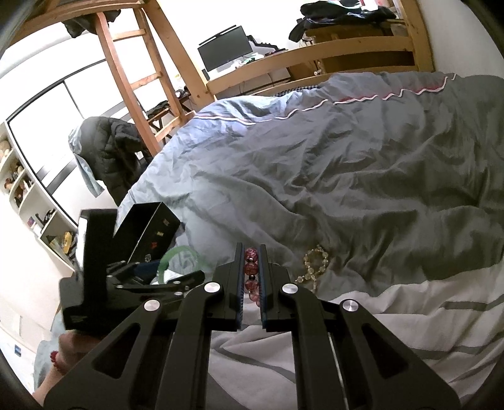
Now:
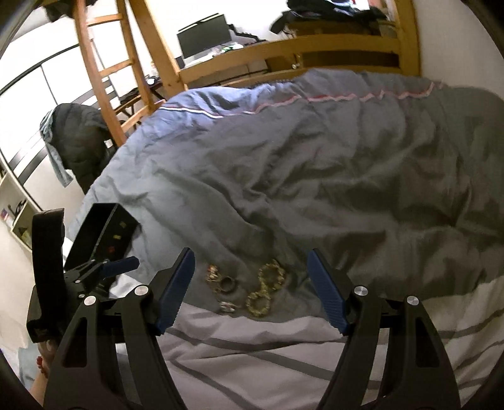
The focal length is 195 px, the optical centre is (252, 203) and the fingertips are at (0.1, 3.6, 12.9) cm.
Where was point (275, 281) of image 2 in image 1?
[320, 264]
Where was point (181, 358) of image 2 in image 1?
[226, 344]
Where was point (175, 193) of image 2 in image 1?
[217, 192]
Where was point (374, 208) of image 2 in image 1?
[404, 193]
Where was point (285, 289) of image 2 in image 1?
[330, 270]
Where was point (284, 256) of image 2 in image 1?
[328, 240]
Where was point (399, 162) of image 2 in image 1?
[423, 150]
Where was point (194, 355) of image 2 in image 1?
[240, 340]
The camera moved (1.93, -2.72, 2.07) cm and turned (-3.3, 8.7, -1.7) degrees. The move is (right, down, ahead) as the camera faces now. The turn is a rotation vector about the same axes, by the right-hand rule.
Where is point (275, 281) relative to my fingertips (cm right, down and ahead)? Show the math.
In image 1: (320, 264)
Lens distortion: small
Corrected for the turn = (320, 264) rotated by (3.3, -8.7, 1.7) degrees = (286, 251)
Disparity in y = 251 - 281 = -30 px
Pixels from centre = 251 - 203 = 48 px
Depth = (focal length · move down - pixels from centre · move ahead) / disparity = (195 · (-2.72) - 48 · 2.07) / (-30) = (-530.4 - 99.36) / (-30) = -629.76 / (-30) = 21.0 cm
Right of the camera ≈ 2.7 cm
Down from the camera ≈ 8.9 cm
Offset = (right, down, depth) - fingertips = (2.7, 8.9, 21.0) - (0.1, 3.6, 12.9) = (2.6, 5.3, 8.1) cm
If I closed now, would that point be between the fingertips? no
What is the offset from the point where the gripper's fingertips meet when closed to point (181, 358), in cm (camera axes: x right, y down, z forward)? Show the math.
In image 1: (226, 344)
Lens distortion: too large to triangulate
Depth ≈ 15.5 cm
Right of the camera ≈ -7.9 cm
Down from the camera ≈ 17.2 cm
Offset = (right, down, depth) - fingertips = (-7.9, 17.2, 15.5) - (0.1, 3.6, 12.9) = (-8.0, 13.6, 2.6) cm
If I closed now, would that point be between the fingertips? no
